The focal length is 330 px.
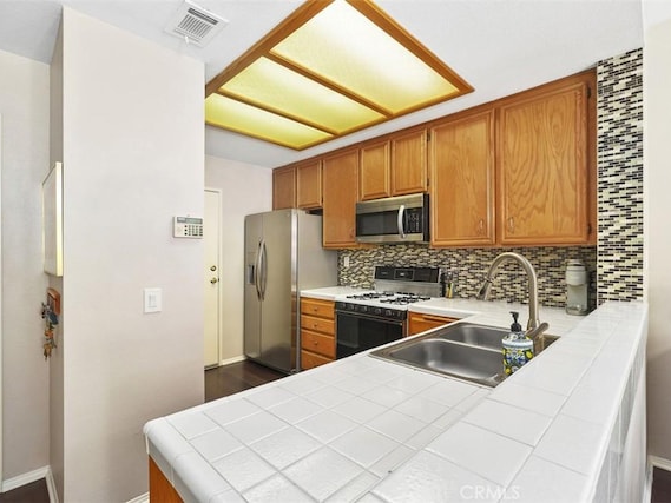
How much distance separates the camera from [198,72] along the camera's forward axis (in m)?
2.00

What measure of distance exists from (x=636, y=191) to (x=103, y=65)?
2879mm

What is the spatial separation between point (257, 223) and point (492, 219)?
8.39ft

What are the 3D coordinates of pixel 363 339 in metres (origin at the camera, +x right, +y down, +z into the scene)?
(0.25, 0.76, 2.85)

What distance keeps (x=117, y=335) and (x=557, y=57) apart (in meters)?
2.84

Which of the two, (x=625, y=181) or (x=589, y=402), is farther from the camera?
(x=625, y=181)

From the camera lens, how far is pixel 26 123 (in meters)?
2.01

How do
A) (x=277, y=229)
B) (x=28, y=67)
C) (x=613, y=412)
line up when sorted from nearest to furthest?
1. (x=613, y=412)
2. (x=28, y=67)
3. (x=277, y=229)

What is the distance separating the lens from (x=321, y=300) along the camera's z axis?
3301 mm

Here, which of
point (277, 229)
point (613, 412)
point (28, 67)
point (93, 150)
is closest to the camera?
point (613, 412)

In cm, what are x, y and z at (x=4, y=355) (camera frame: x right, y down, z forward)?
(-187, 59, 193)

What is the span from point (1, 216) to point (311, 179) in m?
2.59

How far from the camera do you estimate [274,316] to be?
3668 mm

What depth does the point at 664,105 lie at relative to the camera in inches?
76.7

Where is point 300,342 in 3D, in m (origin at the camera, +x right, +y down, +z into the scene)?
(-0.37, 0.96, 3.50)

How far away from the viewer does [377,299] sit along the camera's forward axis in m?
2.96

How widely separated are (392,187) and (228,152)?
1904 millimetres

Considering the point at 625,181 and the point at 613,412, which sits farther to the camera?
the point at 625,181

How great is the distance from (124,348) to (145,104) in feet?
4.22

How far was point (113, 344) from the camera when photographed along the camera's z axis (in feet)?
5.56

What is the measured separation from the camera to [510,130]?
7.70 feet

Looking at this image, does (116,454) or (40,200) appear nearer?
(116,454)

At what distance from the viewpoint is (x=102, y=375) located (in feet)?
5.43
